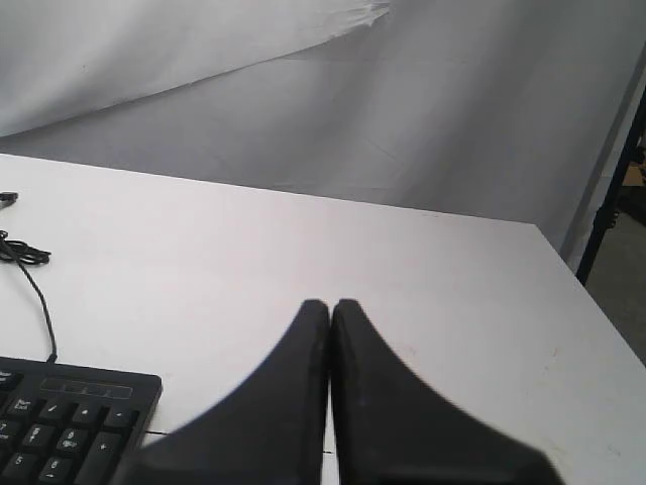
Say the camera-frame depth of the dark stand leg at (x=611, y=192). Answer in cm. 101.3
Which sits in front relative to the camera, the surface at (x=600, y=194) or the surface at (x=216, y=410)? surface at (x=216, y=410)
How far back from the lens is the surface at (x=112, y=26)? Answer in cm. 85.6
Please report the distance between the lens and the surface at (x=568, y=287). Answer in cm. 57.6
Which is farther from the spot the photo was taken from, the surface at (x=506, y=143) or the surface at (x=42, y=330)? surface at (x=506, y=143)
